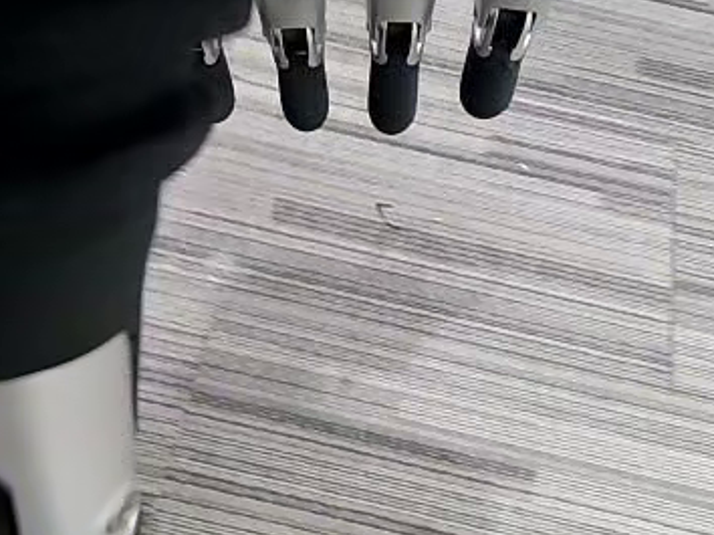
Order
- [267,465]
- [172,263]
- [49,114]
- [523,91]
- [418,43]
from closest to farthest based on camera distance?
1. [49,114]
2. [418,43]
3. [267,465]
4. [172,263]
5. [523,91]

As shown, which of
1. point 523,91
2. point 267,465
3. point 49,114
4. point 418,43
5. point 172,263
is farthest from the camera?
point 523,91

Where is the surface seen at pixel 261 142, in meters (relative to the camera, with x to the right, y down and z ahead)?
(-0.105, -0.138, 0.700)

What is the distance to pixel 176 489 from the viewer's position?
561 millimetres

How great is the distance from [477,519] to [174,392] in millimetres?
300

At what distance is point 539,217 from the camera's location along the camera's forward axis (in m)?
0.70

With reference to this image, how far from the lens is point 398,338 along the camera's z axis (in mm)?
633

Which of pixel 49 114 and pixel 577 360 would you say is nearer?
pixel 49 114

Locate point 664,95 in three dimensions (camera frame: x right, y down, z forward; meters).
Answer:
(0.372, -0.208, 0.780)

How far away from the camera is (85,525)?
0.258 feet

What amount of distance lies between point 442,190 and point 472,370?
0.659 feet

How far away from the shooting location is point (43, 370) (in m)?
0.07

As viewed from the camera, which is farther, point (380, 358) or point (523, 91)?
point (523, 91)

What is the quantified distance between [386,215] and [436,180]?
2.85 inches

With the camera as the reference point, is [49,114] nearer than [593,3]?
Yes

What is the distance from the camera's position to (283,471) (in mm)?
575

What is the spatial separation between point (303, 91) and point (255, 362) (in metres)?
0.46

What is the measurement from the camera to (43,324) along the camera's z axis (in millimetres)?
62

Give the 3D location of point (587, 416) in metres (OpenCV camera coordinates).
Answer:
(0.225, 0.145, 0.624)

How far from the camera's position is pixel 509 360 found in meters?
0.64

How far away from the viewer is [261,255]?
0.65m

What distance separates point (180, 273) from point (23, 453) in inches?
23.05

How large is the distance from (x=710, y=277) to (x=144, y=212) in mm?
747
